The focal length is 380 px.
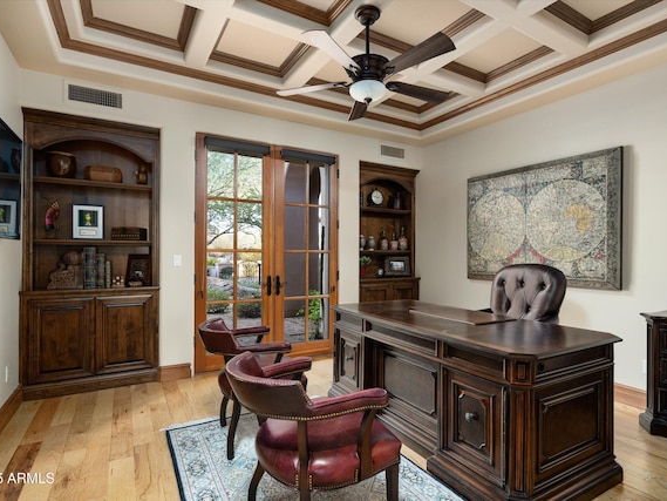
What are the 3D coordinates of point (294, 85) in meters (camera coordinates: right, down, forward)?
(-0.40, -1.72, 3.97)

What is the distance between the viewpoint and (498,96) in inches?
162

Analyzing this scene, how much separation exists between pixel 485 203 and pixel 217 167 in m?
3.21

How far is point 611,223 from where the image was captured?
3.37 m

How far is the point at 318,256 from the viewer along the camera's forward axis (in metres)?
4.91

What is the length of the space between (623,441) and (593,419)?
36.7 inches

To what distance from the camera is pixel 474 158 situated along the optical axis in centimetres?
488

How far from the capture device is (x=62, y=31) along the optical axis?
3.05 metres

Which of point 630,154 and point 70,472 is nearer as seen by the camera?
point 70,472

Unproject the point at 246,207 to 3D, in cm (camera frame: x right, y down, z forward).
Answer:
(-99, -50, 441)

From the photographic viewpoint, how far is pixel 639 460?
7.71 feet

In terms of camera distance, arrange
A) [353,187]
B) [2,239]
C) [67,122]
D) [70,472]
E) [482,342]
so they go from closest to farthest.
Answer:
1. [482,342]
2. [70,472]
3. [2,239]
4. [67,122]
5. [353,187]

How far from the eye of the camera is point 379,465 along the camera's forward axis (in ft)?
5.48

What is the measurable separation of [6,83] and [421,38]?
11.0 feet

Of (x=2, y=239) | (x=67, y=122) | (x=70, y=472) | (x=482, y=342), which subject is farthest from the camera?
(x=67, y=122)

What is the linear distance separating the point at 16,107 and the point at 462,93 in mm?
4213

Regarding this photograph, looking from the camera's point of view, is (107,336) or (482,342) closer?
(482,342)

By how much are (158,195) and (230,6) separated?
79.5 inches

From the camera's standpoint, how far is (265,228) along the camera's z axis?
177 inches

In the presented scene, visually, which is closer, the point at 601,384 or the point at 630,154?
the point at 601,384

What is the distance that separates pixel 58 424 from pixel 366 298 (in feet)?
11.5

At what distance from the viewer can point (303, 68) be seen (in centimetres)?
363

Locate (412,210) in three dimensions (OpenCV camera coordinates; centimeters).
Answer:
(121, -61, 579)
